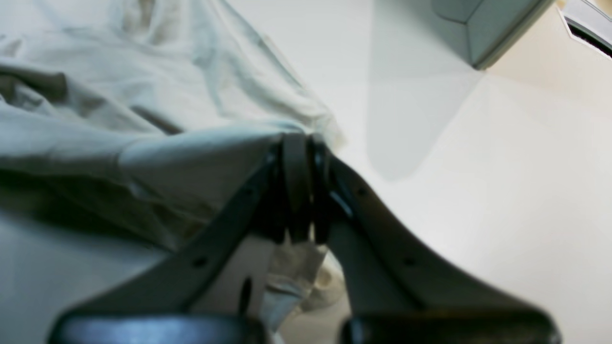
I'd like to know which is nearer the camera: the surface at <272, 169> or the surface at <587, 161>.
The surface at <272, 169>.
What's the range from the camera to the surface at <579, 223> in cm?
Around 31.3 centimeters.
What's the additional depth of the surface at <225, 29> compared with the surface at <76, 193> in cm?
Around 10.0 centimeters.
I'm trying to tell which is farther from the camera, the surface at <42, 292> or the surface at <371, 164>.
The surface at <371, 164>.
Distance from the surface at <42, 292> to the surface at <272, 169> in cm?
Around 21.7 centimeters.
Please estimate how far the surface at <587, 161> lies from the surface at <579, 223>. (Unit: cm)
Around 11.1 centimeters.
